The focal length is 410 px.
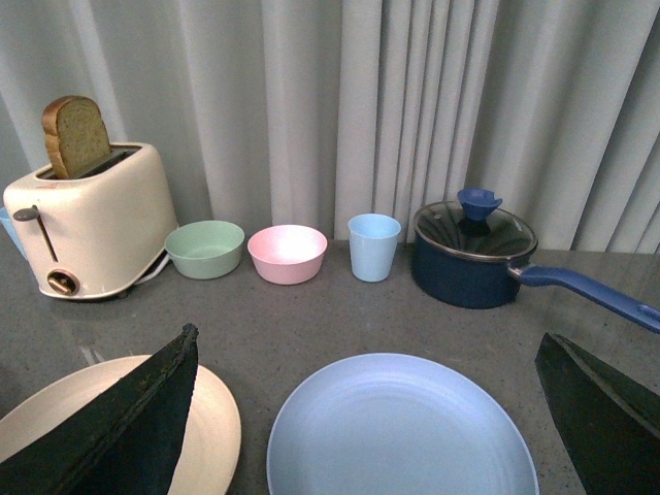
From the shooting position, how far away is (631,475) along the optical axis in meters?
0.073

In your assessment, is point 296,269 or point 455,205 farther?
point 455,205

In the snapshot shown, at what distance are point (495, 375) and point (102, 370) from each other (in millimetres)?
418

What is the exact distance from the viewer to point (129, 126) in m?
0.628

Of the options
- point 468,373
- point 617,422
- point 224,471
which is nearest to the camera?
point 617,422

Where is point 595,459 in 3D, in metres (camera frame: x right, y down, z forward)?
(0.053, 0.041, 0.081)

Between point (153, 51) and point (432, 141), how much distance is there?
0.435m

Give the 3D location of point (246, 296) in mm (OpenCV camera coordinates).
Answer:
(-116, 61, 569)

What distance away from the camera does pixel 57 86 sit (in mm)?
626

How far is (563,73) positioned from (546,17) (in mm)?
88

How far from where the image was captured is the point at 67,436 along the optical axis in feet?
0.211

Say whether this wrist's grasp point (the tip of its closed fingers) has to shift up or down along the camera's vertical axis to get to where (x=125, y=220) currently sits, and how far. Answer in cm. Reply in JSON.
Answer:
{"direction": "up", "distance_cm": 6.5}

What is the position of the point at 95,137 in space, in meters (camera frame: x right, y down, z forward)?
(-0.329, -0.161, 0.571)

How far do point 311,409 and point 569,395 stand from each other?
33.6 centimetres

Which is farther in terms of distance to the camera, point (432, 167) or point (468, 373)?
point (432, 167)

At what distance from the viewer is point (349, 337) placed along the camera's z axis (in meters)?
0.504

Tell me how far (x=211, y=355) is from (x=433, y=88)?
0.456m

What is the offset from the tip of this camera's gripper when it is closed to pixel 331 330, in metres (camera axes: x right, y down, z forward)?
(-0.006, 0.075, 0.413)

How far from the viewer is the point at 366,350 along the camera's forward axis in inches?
19.18

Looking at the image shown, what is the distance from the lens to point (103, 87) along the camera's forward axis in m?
0.593

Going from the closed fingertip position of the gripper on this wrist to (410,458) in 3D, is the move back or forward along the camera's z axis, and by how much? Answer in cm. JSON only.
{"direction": "forward", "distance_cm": 26.3}

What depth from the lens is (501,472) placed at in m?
0.346

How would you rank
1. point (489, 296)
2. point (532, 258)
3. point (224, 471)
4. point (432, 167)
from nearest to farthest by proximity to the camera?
point (224, 471)
point (489, 296)
point (432, 167)
point (532, 258)

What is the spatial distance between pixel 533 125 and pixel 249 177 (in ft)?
1.472

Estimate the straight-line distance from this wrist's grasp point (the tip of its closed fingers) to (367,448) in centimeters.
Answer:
31.3

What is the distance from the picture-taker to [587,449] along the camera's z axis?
84 mm

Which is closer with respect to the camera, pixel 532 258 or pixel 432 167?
pixel 432 167
